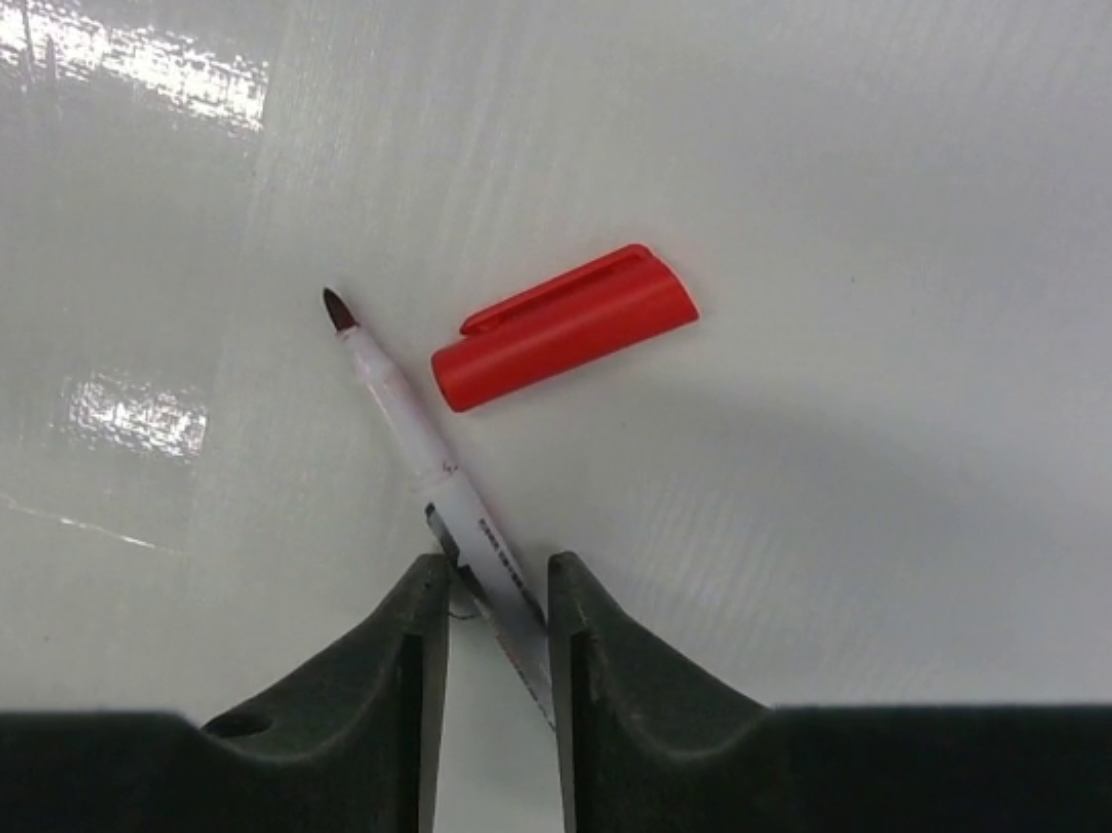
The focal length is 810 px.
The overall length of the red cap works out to 4 centimetres.
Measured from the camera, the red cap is 12 centimetres away.
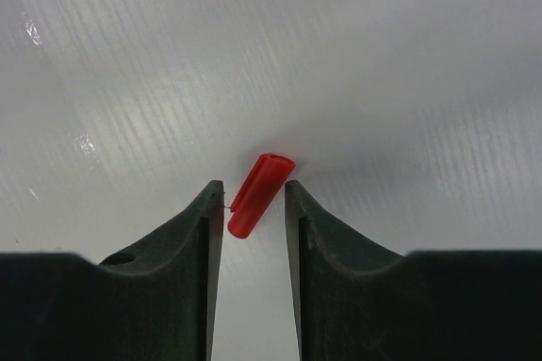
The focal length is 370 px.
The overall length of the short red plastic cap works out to 4 centimetres.
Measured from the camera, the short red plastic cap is 15 centimetres away.
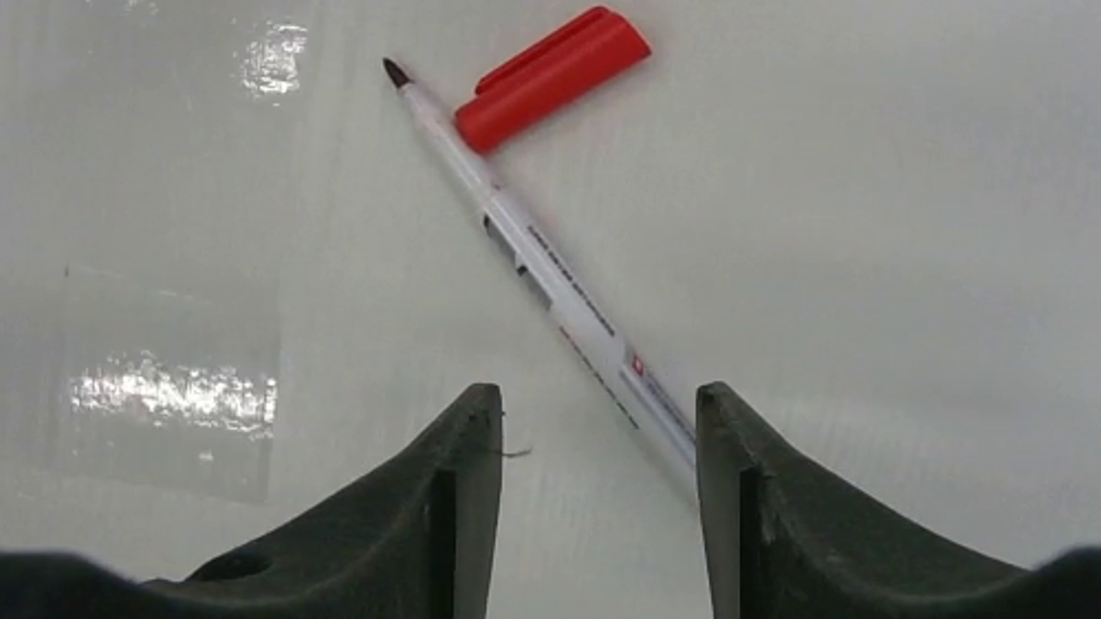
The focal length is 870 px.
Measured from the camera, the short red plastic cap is 18 centimetres away.
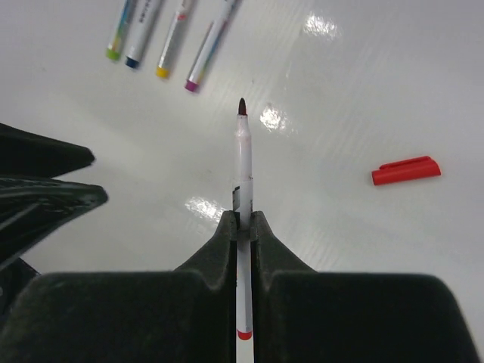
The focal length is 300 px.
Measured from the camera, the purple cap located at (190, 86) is 25 centimetres away.
